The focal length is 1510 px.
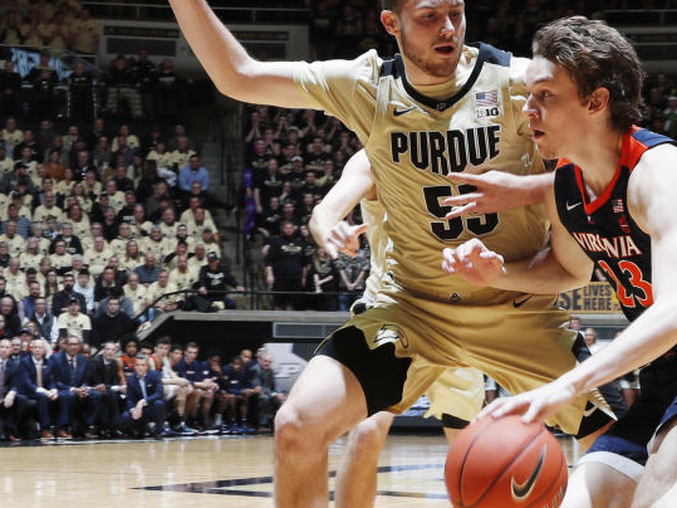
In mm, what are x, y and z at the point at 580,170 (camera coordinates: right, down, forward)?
(606, -209, 3762)

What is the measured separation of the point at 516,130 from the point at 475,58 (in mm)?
259

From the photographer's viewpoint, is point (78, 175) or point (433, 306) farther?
point (78, 175)

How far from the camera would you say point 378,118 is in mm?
4565

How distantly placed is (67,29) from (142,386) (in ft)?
28.4

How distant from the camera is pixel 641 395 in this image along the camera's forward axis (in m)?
3.80

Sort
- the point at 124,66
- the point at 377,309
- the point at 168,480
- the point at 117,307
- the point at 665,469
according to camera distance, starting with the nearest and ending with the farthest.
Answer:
the point at 665,469 → the point at 377,309 → the point at 168,480 → the point at 117,307 → the point at 124,66

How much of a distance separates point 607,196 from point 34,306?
14.8 m

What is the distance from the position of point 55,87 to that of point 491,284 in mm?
18622

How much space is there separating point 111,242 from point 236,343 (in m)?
2.26

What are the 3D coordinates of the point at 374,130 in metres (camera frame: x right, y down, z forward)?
(0.11, -0.37, 4.59)

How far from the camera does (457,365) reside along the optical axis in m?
4.68

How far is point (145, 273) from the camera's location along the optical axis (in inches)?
768

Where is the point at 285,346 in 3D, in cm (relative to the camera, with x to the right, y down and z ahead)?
(-65, 114, 1877)

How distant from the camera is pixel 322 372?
4.29 m

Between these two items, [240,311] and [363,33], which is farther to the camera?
[363,33]

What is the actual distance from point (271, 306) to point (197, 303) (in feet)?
3.30

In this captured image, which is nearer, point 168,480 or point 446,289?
point 446,289

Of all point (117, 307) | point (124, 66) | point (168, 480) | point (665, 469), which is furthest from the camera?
point (124, 66)

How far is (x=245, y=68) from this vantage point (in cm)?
433

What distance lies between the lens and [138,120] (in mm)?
22554

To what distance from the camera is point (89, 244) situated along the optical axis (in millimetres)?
19767

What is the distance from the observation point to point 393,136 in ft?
15.0
